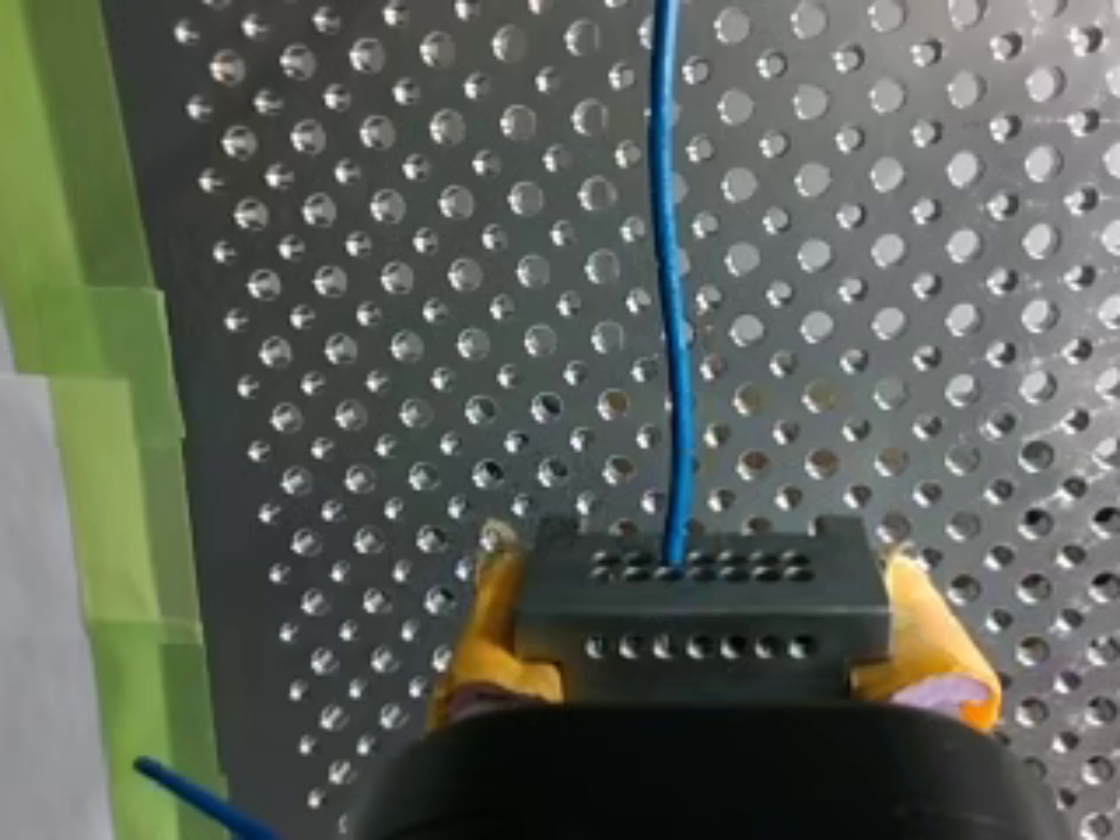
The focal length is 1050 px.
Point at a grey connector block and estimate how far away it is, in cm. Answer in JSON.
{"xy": [705, 603], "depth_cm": 11.7}
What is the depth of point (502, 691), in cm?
11.5
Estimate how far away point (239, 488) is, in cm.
32.6
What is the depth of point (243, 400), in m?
0.319
